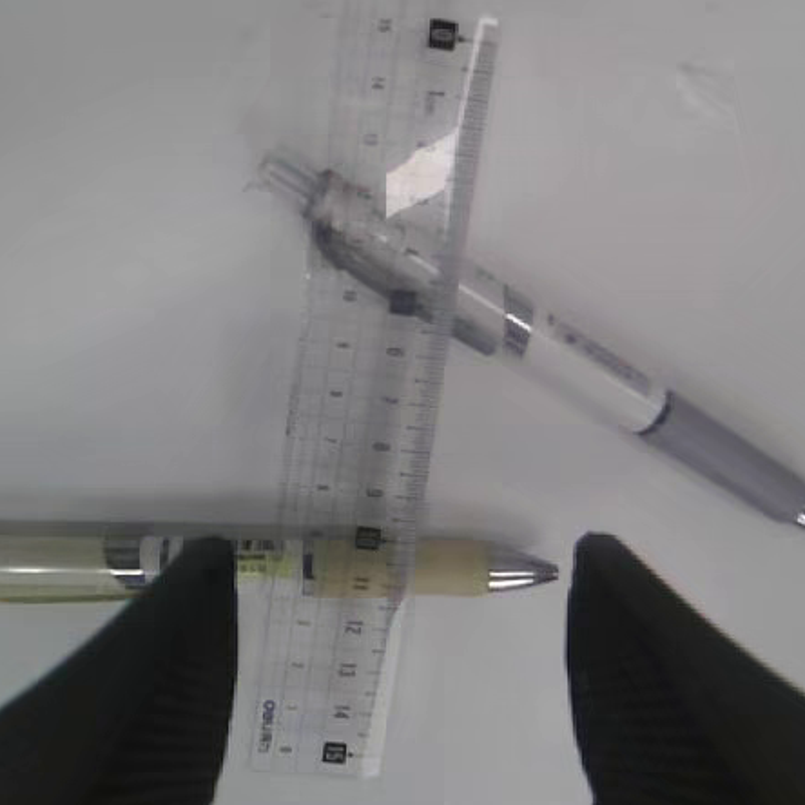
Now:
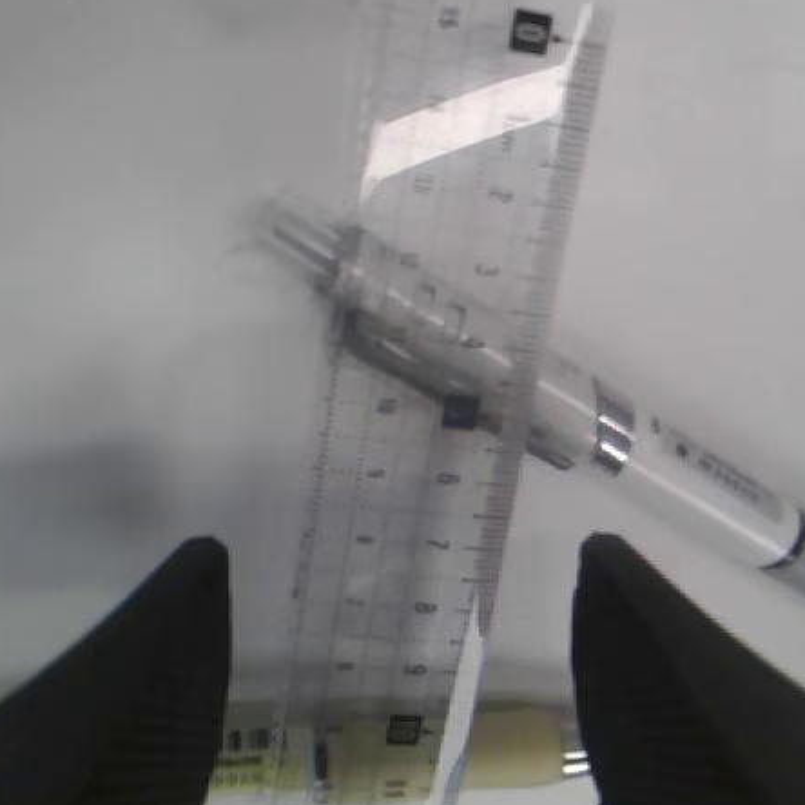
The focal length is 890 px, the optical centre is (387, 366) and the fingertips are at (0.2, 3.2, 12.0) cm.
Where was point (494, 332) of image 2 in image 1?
[425, 246]
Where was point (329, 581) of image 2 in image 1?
[311, 423]
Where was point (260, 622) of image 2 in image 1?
[265, 455]
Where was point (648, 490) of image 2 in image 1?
[546, 371]
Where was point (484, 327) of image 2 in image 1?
[418, 242]
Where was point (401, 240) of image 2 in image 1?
[357, 178]
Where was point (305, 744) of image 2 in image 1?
[296, 549]
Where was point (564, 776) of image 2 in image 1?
[490, 590]
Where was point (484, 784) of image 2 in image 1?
[430, 591]
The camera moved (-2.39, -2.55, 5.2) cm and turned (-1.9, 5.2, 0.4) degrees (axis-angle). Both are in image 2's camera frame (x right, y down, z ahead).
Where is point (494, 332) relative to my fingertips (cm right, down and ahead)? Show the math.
Same point in image 1: (425, 246)
Lens distortion: small
Corrected for the turn = (425, 246) rotated by (1.9, -5.2, -0.4) degrees = (343, 216)
Disparity in x = 343 − 494 = -151 px
Pixels from centre = 343 − 387 = -44 px
Depth = (focal length × move right − pixels from centre × move ahead) / disparity = (890 × (-2.39) − (-44) × 5.2) / (-151) = (-2127.1 − (-228.8)) / (-151) = -1898.3 / (-151) = 12.6 cm
Right of the camera = (x − centre x) × depth / focal length = (494 − 387) × 12.6 / 890 = 1.5 cm
Down from the camera = (y − centre y) × depth / focal length = (332 − 366) × 12.6 / 890 = -0.5 cm
From the fingertips = (right, down, depth) − fingertips = (1.5, -0.5, 12.6) − (0.2, 3.2, 12.0) = (1.3, -3.7, 0.6) cm
Is that point where the fingertips would close? no
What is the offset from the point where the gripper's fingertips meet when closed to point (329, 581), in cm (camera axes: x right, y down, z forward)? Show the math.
Same point in image 1: (311, 423)
Lens distortion: small
Corrected for the turn = (311, 423) rotated by (1.9, -5.2, -0.4) degrees = (229, 395)
Disparity in y = 395 − 581 = -186 px
Pixels from centre = 395 − 366 = 29 px
Depth = (focal length × move down − pixels from centre × move ahead) / disparity = (890 × (-2.55) − 29 × 5.2) / (-186) = (-2269.5 − 150.8) / (-186) = -2420.3 / (-186) = 13.0 cm
Right of the camera = (x − centre x) × depth / focal length = (329 − 387) × 13.0 / 890 = -0.8 cm
Down from the camera = (y − centre y) × depth / focal length = (581 − 366) × 13.0 / 890 = 3.1 cm
From the fingertips = (right, down, depth) − fingertips = (-0.8, 3.1, 13.0) − (0.2, 3.2, 12.0) = (-1.0, -0.1, 1.0) cm
Is that point where the fingertips would close? maybe
